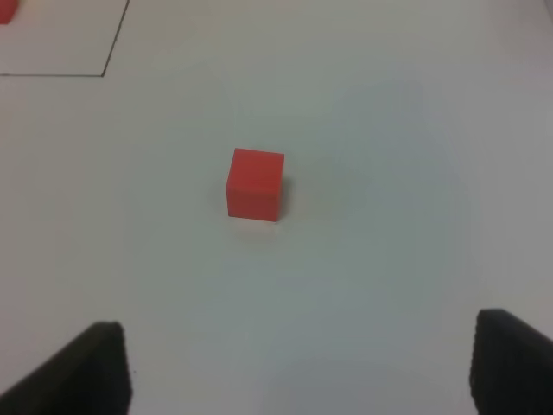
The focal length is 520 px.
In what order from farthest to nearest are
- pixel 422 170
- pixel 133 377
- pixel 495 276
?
pixel 422 170 > pixel 495 276 > pixel 133 377

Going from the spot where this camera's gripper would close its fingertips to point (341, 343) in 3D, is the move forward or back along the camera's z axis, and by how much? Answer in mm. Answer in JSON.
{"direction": "forward", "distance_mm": 239}

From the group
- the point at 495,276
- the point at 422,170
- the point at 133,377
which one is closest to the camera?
the point at 133,377

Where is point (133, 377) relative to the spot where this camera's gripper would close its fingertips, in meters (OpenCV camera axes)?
(-0.095, 0.079, 0.220)

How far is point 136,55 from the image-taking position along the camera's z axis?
1.778 feet

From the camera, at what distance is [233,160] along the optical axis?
0.39 m

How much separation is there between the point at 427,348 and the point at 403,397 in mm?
38

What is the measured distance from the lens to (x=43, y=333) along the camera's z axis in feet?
1.17

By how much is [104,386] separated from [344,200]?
0.34 m

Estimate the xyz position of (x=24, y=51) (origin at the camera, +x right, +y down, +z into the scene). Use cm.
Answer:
(-25.8, -15.9, 54.0)

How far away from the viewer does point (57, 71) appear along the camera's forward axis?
20.58 inches

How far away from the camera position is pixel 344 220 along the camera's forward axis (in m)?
0.42

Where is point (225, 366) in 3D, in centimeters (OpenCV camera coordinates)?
(-3.4, 10.4, 34.7)

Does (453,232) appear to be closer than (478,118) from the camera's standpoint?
Yes

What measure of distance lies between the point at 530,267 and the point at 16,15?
0.56m

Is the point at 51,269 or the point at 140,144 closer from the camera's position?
the point at 51,269

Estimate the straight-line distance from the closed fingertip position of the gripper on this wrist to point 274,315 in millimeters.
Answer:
254

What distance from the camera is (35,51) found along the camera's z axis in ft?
1.77

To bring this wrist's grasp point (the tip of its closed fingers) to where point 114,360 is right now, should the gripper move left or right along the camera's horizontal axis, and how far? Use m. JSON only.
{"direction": "left", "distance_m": 0.037}

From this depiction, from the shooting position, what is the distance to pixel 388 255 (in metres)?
0.40

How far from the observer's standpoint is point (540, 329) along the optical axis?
14.54 inches

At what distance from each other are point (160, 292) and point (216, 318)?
4.6cm

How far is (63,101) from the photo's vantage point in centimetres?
49.6

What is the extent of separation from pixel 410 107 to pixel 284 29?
17.1 cm

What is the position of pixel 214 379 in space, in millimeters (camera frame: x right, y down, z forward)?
(-41, 110, 342)

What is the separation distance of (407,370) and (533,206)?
0.615 ft
